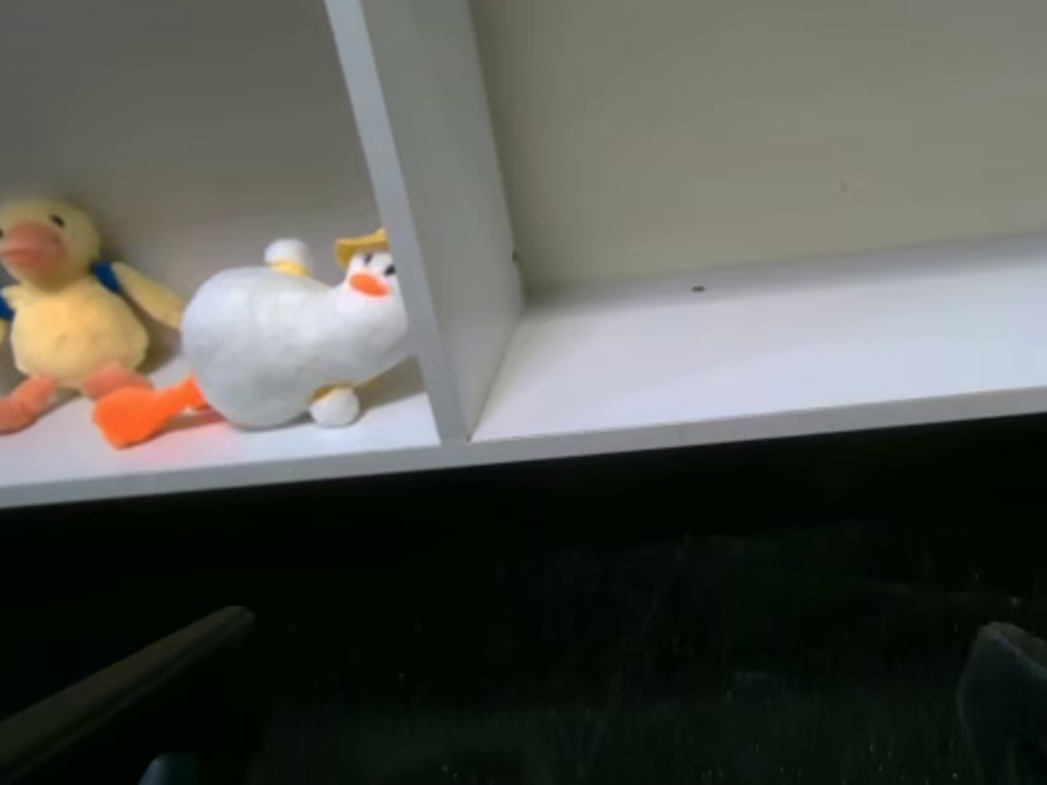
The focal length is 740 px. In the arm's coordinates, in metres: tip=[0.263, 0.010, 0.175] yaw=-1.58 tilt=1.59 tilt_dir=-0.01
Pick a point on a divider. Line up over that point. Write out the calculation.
Divider: pixel (430, 206)
Going straight down, the gripper lands: below the picture
Offset right in the picture ≈ -0.081 m
Offset up in the picture ≈ 0.236 m
Picture right, in the arm's axes = (cos(yaw), sin(yaw)) = (cos(-1.58), sin(-1.58)) = (-0.009, -1.000)
Picture up, in the arm's axes = (-sin(yaw), cos(yaw)) = (1.000, -0.009)
Move = offset right × picture right + offset up × picture up = -0.081 × (-0.009, -1.000) + 0.236 × (1.000, -0.009) = (0.237, 0.079) m
Target = tip + move = (0.263, 0.010) + (0.237, 0.079) = (0.500, 0.089) m
Distance to move = √(0.237² + 0.079²) = 0.250 m
Lined up to begin with (within 0.02 m)? 0.250 ≥ 0.02, so no
